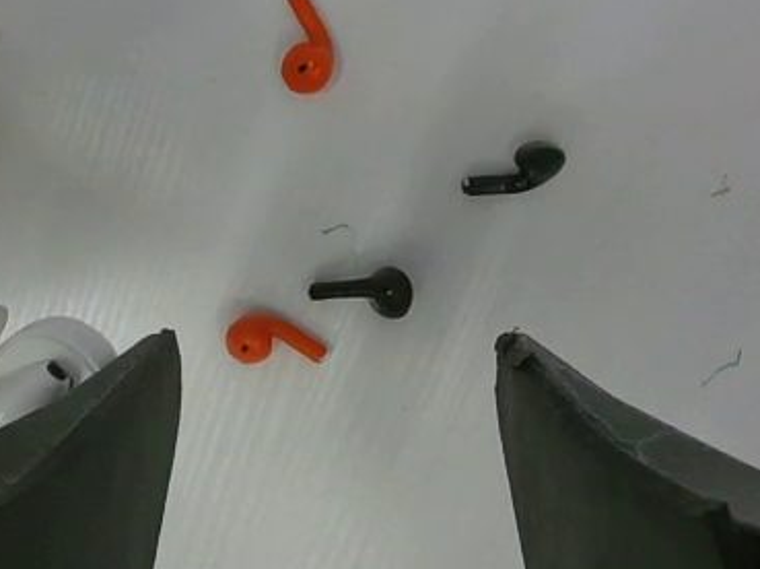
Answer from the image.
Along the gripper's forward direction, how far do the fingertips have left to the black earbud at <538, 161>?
Roughly 97 mm
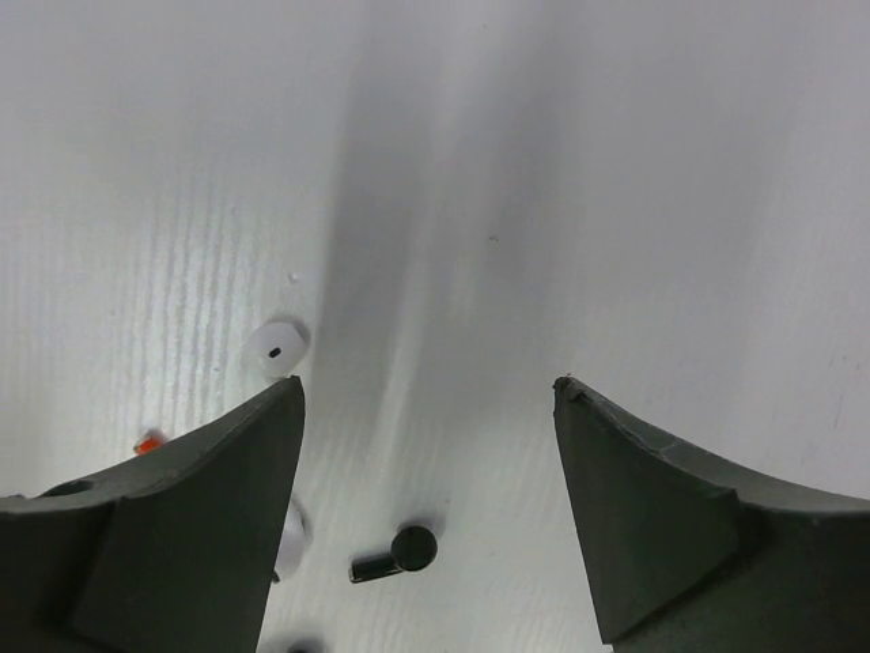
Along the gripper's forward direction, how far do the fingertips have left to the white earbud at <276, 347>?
Roughly 17 mm
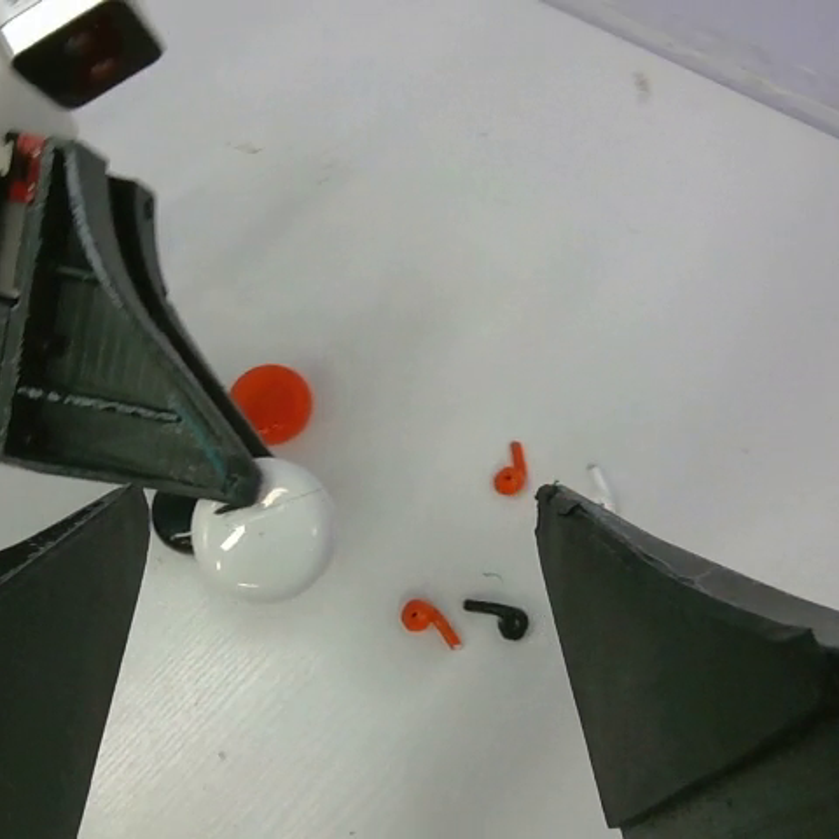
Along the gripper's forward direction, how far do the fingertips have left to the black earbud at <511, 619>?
Roughly 53 mm
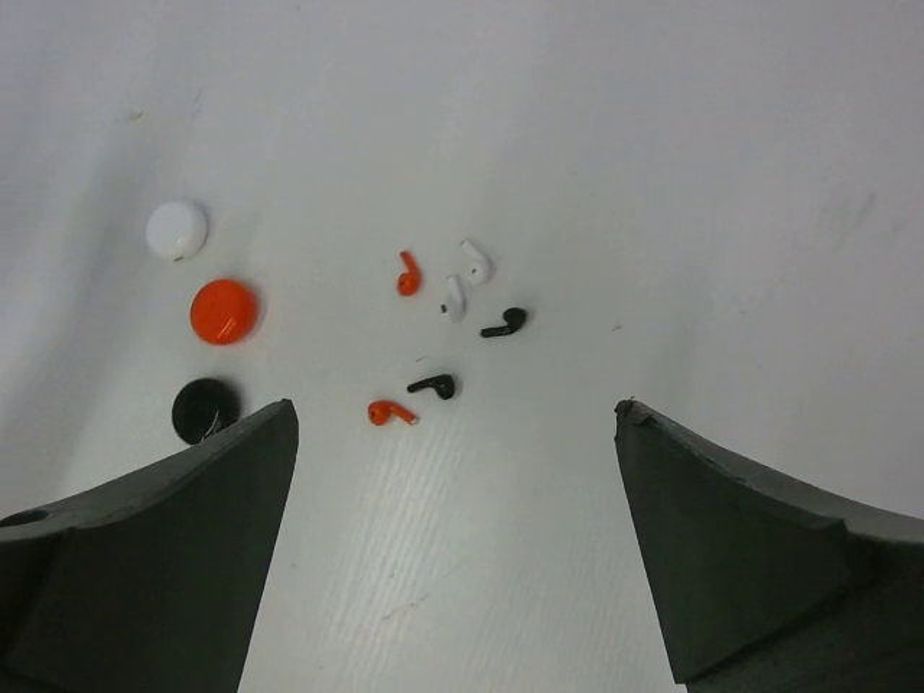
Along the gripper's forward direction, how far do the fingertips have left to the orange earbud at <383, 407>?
Roughly 118 mm
